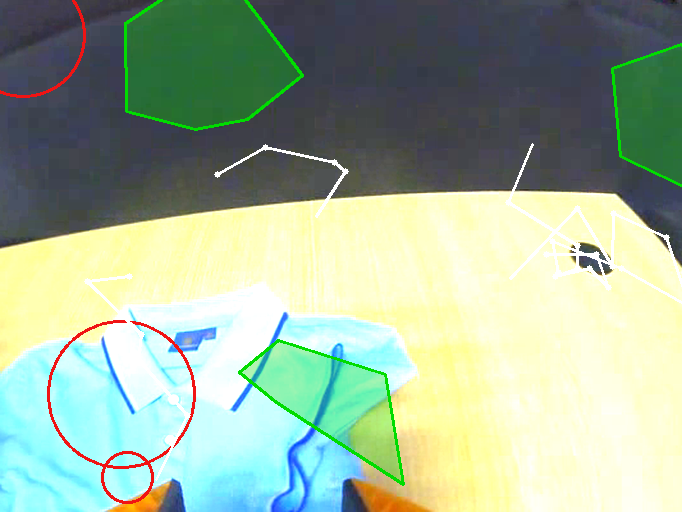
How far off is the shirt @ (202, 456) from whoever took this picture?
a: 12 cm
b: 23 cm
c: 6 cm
b: 23 cm
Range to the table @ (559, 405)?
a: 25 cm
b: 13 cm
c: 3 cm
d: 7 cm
a: 25 cm
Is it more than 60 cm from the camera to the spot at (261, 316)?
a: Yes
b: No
b: No
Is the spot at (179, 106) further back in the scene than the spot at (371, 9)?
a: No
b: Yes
b: Yes
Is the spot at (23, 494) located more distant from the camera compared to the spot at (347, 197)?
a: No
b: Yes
a: No
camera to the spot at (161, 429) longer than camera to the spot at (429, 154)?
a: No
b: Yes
a: No
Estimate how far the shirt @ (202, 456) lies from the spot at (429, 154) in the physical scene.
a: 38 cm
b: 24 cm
a: 38 cm
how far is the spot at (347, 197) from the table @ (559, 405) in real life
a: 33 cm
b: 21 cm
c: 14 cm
a: 33 cm
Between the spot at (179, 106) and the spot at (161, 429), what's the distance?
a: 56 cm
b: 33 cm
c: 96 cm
b: 33 cm
